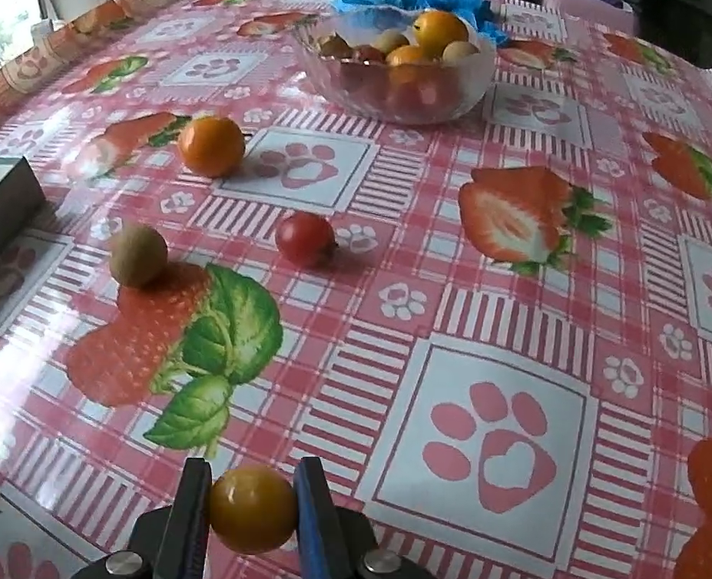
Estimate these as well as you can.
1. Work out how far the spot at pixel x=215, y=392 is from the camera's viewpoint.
6.3 inches.
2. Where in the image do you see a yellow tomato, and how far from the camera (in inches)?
x=252, y=511, 3.6 inches
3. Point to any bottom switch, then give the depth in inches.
No bottom switch in view.
